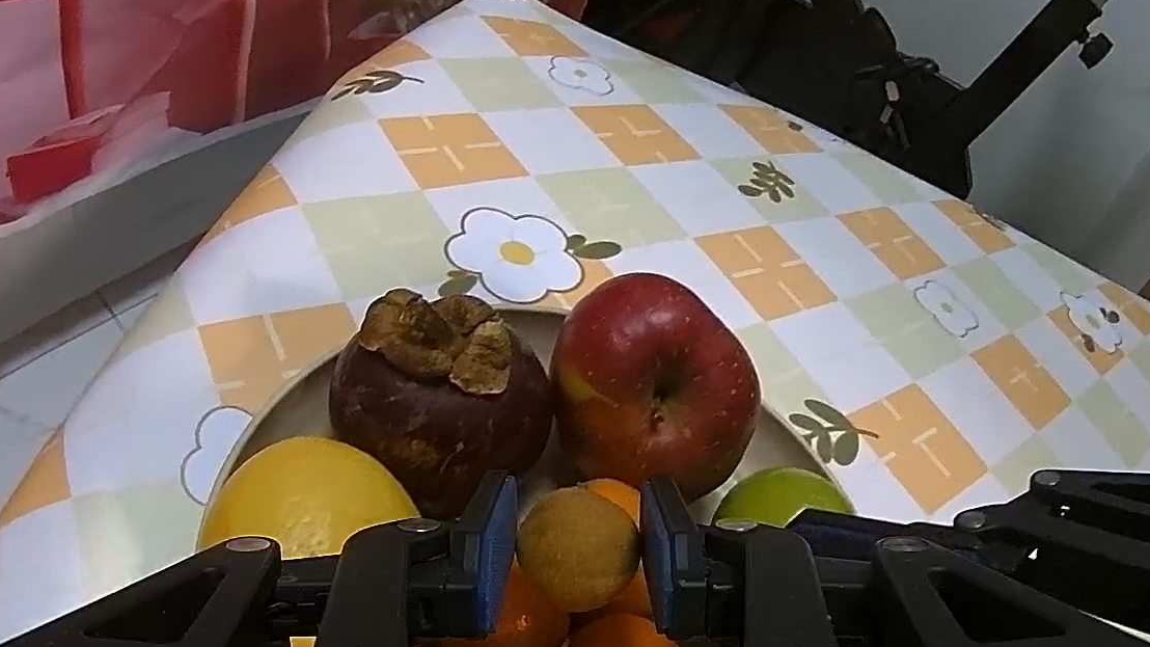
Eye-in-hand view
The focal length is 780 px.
Which side of the red apple, right or left as the camera sees it, would you poke so that it slides farther from the dark mangosteen?
Answer:
left
Should a person facing the camera turn left to look at the yellow lemon?
Answer:
no
In standard image coordinates, is the x value of the yellow lemon greater than half the image width?
Answer:
no
Would moving the gripper rightward in the image take it from the dark mangosteen toward the red apple?
Answer:
yes
Plotting raw top-origin pixel (x, y) centers on a standard y-up chart, which point sits nearer the chart's bottom, the dark mangosteen or the small brownish-yellow fruit at (579, 543)?
Answer:
the dark mangosteen
Reading the image from its top edge downward, does the red apple come before the yellow lemon?
Answer:
yes
